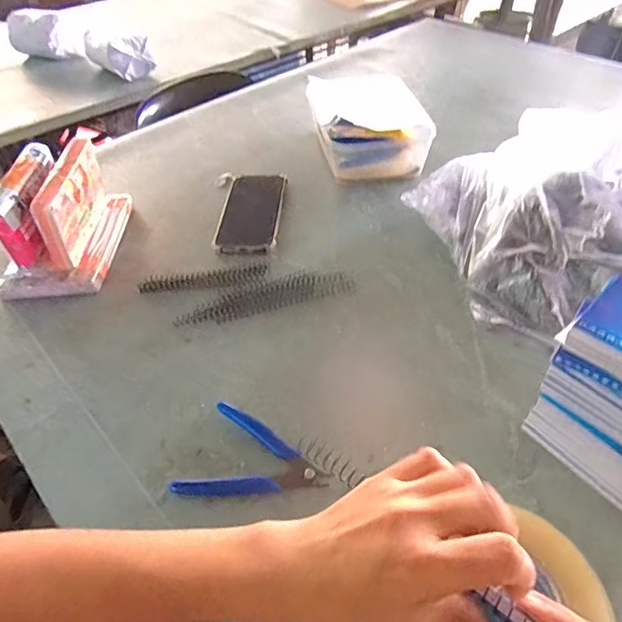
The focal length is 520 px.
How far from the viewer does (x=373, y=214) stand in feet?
2.332

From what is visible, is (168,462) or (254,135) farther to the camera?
(254,135)

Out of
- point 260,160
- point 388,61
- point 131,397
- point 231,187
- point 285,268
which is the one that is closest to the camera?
point 131,397

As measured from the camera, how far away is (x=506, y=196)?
61.8 centimetres

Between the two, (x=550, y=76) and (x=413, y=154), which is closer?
(x=413, y=154)

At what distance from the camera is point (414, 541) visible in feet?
0.757

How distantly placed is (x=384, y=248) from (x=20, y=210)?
43.8cm

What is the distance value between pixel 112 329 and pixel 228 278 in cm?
14.4

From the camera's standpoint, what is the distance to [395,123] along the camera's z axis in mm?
786

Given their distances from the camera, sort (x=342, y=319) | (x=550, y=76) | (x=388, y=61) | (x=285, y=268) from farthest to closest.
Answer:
(x=388, y=61), (x=550, y=76), (x=285, y=268), (x=342, y=319)

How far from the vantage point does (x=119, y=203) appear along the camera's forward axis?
2.449 ft

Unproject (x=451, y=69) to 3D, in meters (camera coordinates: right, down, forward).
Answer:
(0.298, -0.512, 1.074)

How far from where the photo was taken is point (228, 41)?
168.4 cm

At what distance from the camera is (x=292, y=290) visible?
24.02 inches

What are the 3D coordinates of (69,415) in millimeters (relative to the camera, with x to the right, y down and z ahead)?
(-233, 101, 507)

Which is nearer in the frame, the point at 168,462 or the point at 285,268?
the point at 168,462

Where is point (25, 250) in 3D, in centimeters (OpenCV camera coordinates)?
(-34.1, -7.3, 61.8)

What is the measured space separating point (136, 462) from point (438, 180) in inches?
19.89

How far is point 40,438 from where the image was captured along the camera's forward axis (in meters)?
0.495

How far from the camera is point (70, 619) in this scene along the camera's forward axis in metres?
0.267

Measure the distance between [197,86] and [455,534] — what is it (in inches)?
48.49

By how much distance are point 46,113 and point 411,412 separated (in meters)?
1.289

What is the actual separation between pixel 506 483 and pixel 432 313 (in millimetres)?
204
